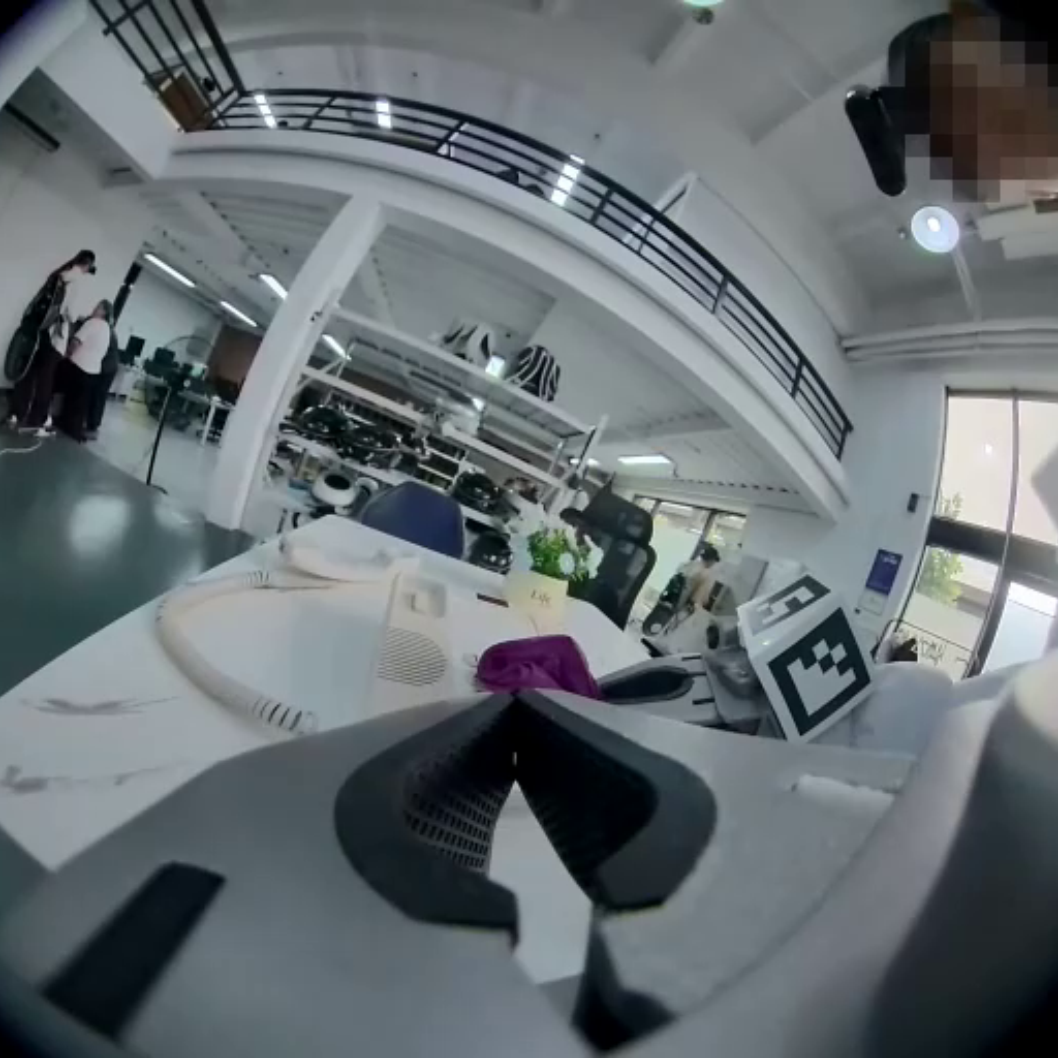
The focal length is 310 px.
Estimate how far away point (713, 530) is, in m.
4.136
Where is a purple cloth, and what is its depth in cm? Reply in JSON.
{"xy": [544, 662], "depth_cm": 21.3}
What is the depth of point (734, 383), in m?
2.027
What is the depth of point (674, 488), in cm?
444.6
